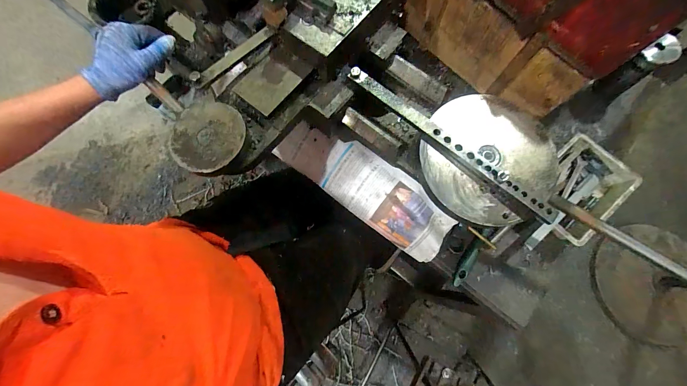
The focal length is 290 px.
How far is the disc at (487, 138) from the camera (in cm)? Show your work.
Opposite edges: (419, 160), (557, 160)
Physical size ≈ 19.0 cm
Size in the image = 557 − 419 = 138 px
Depth = focal length × physical size / size in the image = 290 × 19.0 / 138 = 39.9 cm
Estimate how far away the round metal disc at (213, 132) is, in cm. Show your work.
Opposite edges: (170, 137), (246, 137)
Physical size ≈ 9.8 cm
Size in the image = 246 − 170 = 76 px
Depth = focal length × physical size / size in the image = 290 × 9.8 / 76 = 37.4 cm
